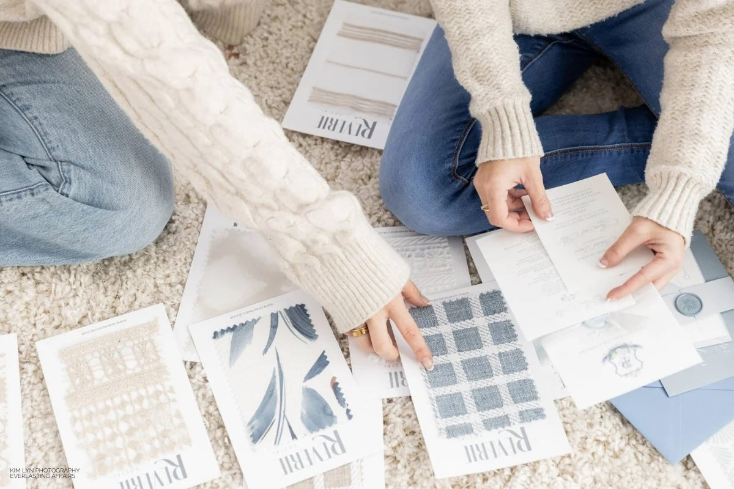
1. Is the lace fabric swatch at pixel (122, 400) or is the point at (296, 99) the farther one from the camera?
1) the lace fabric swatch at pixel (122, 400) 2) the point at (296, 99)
2
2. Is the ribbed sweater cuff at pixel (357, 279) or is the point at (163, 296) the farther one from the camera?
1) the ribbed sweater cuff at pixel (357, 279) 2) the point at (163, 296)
2
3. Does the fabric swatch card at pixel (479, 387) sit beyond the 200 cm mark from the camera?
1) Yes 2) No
2
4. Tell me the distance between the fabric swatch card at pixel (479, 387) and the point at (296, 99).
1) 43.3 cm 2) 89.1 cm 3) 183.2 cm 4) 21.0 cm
1
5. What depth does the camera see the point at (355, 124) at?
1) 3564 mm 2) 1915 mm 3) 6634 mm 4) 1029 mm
4
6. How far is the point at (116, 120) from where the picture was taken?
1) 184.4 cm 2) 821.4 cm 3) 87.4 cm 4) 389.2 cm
3
